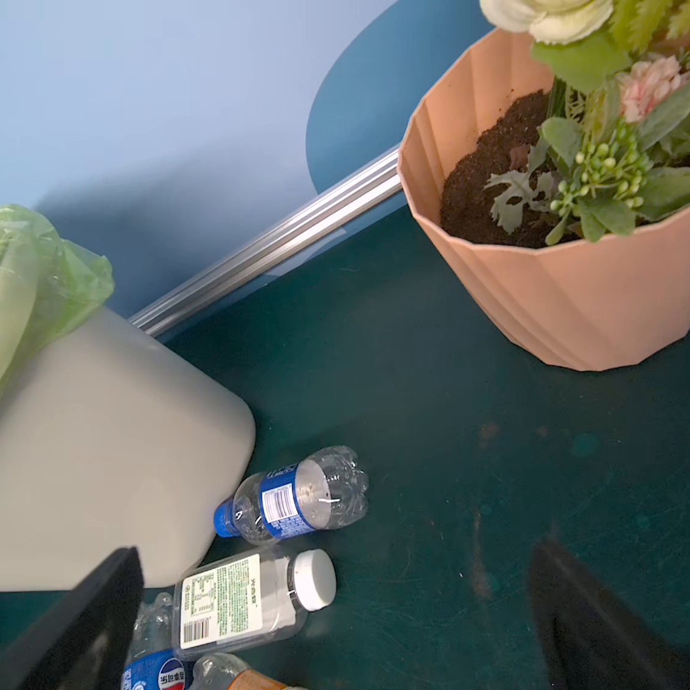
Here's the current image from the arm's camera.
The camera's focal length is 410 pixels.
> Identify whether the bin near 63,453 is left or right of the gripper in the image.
Left.
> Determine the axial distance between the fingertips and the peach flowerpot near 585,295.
13.6 cm.
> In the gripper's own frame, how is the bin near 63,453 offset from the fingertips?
18.3 cm to the left, 11.6 cm down, 16.6 cm forward.
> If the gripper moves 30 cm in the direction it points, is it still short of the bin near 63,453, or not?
No.
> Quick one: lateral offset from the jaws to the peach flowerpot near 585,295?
14.1 cm to the right.
